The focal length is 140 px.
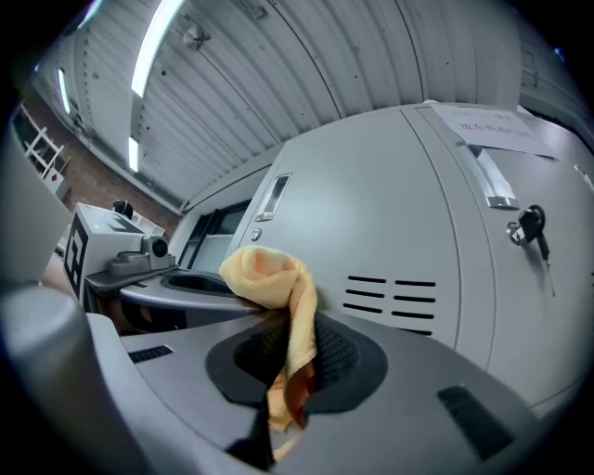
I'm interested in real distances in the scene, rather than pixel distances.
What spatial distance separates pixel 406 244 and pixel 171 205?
5.00m

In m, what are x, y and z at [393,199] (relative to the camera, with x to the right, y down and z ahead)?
(0.090, -0.036, 0.118)

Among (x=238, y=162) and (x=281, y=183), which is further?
(x=238, y=162)

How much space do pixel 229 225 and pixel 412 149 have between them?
252.1 centimetres

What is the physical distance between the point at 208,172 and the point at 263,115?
62.54 inches

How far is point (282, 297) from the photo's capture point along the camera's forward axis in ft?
0.33

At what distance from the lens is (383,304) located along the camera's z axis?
0.09 meters

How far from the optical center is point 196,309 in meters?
0.07

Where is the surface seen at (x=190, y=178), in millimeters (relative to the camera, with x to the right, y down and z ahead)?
(-2265, -1236, 2375)

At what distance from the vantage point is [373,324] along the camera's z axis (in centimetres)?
7.2

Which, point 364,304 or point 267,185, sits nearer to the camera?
point 364,304

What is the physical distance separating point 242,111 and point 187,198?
344.0 cm

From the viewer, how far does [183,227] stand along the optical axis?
2.91m

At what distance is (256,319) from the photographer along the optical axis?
0.268 feet

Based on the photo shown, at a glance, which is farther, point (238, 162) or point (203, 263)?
point (203, 263)

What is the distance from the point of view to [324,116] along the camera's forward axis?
1025 mm

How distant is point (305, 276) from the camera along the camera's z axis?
109 mm
